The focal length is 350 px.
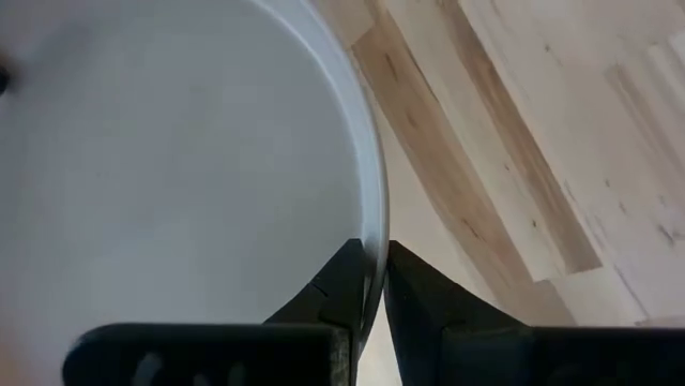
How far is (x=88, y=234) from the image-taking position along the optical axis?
0.478 feet

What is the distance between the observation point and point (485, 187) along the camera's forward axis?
0.836 feet

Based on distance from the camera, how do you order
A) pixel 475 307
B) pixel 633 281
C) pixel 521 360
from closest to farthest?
pixel 521 360 → pixel 475 307 → pixel 633 281

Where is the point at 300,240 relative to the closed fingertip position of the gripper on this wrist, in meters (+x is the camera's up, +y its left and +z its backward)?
(0.003, 0.026, -0.014)

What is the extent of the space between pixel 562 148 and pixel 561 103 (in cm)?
2.8

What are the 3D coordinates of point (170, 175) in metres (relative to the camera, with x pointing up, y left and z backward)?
(0.009, 0.071, -0.141)

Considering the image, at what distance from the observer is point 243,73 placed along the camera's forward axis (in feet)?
0.415

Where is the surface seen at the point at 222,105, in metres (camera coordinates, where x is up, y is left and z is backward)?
(0.035, 0.047, -0.132)

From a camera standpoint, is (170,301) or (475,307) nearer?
(475,307)

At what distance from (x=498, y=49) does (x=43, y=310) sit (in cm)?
28.3

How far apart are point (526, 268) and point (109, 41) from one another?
0.278 m

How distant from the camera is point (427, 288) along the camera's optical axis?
73mm

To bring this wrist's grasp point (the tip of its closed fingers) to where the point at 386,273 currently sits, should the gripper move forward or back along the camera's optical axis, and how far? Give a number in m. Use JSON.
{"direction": "back", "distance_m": 0.017}

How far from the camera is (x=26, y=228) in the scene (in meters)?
0.145

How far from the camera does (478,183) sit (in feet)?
0.843

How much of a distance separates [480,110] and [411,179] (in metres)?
0.075

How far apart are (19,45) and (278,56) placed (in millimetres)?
106

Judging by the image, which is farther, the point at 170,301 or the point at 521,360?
the point at 170,301

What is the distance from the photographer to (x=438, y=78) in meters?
0.255

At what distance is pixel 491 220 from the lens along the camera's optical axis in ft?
0.845

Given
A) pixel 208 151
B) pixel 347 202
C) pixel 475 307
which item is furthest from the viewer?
pixel 208 151

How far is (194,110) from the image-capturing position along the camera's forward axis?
136 mm

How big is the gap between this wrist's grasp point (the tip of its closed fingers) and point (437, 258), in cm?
19.6

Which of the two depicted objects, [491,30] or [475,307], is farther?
[491,30]

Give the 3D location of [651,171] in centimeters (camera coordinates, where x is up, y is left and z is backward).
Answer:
(1.5, -17.8, -20.0)

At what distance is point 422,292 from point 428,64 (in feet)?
0.734

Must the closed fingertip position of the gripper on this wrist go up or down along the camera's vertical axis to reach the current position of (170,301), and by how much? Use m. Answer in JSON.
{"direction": "down", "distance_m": 0.023}
